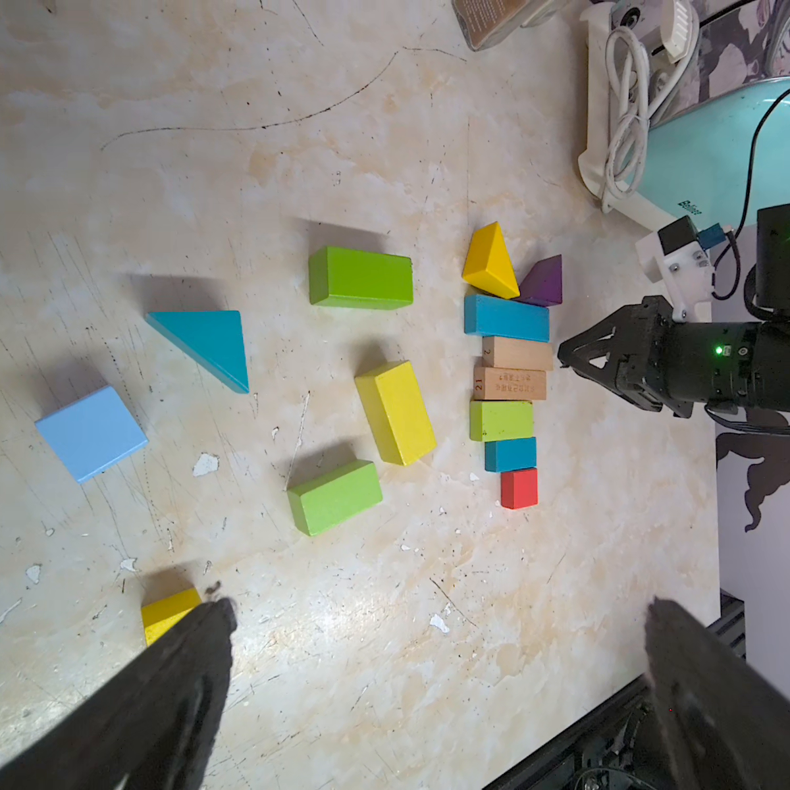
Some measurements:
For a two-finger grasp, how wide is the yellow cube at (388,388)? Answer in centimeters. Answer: about 3.8 cm
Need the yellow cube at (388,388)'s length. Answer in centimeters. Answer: about 6.2 cm
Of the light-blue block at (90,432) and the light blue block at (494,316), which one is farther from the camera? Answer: the light blue block
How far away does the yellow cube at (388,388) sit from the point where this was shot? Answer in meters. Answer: about 0.281 m
